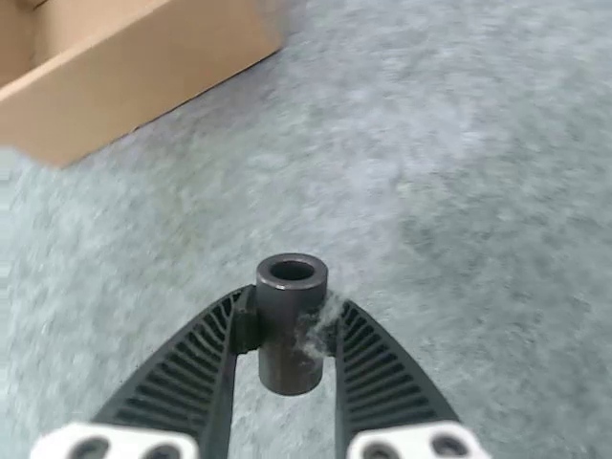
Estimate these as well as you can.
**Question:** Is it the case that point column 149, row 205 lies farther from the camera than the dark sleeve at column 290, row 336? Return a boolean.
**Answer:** true

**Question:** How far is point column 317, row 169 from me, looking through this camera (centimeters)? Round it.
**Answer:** 25 cm

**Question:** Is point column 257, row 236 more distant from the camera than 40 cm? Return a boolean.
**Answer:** false

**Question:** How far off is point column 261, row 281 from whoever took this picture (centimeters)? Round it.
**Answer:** 12 cm

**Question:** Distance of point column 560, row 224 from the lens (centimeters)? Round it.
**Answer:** 20 cm

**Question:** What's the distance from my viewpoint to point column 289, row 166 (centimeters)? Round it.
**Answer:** 25 cm

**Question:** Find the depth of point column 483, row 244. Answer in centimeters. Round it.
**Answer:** 21 cm

